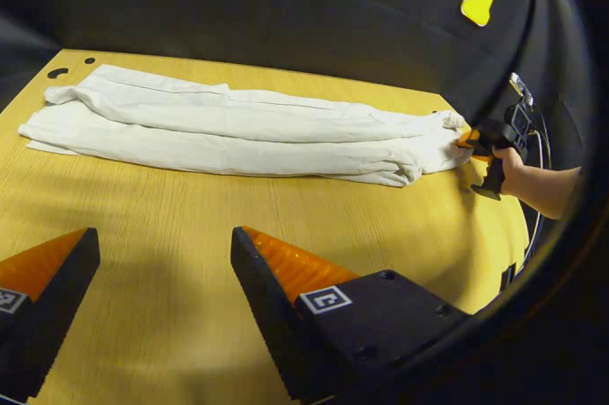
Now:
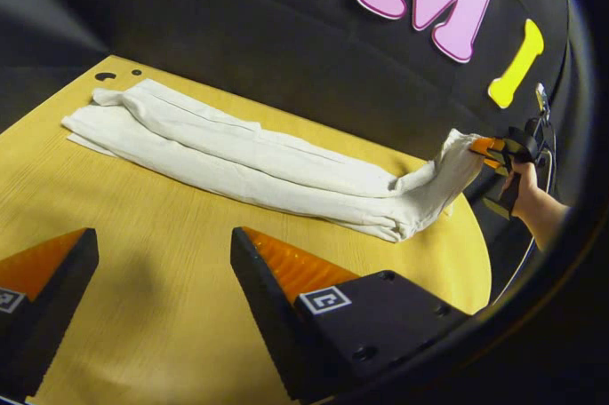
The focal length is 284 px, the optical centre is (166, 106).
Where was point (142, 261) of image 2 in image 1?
[124, 256]
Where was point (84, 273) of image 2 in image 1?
on the gripper
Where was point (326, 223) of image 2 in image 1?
[319, 179]
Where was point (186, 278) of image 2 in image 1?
[175, 269]
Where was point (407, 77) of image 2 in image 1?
[372, 10]
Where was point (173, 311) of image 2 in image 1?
[169, 306]
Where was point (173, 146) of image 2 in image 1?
[136, 130]
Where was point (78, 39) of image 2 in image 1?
[24, 42]
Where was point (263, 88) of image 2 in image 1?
[221, 49]
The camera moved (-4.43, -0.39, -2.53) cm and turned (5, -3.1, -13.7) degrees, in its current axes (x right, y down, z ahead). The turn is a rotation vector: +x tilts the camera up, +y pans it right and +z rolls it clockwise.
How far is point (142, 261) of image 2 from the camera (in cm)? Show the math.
Match in image 1: (124, 256)
Lens distortion: too large to triangulate
Depth by eye ≈ 24.9 cm
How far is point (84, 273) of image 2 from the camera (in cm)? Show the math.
Match in image 1: it moves with the camera, so can't triangulate
Depth by eye ≈ 11.4 cm
